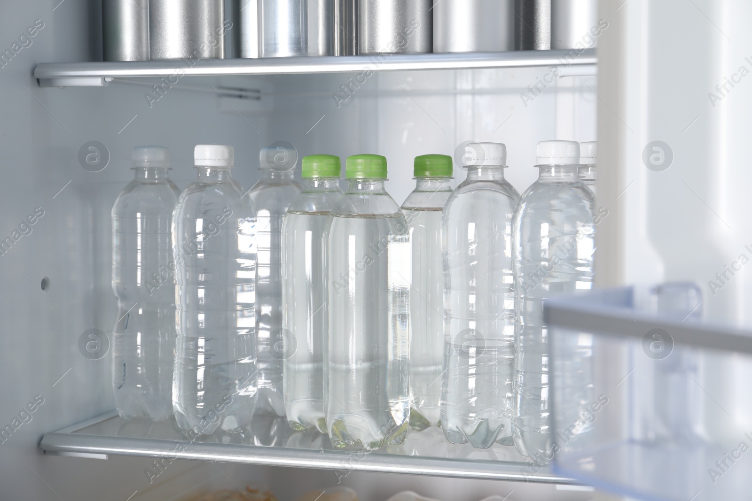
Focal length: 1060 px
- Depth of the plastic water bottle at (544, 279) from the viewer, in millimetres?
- Roughly 737 mm.
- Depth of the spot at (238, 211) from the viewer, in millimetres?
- Roughly 802 mm.
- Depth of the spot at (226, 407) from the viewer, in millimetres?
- Roughly 776 mm.
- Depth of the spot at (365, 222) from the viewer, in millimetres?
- Roughly 724 mm.
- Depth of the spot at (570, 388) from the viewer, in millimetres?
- Roughly 541 mm.
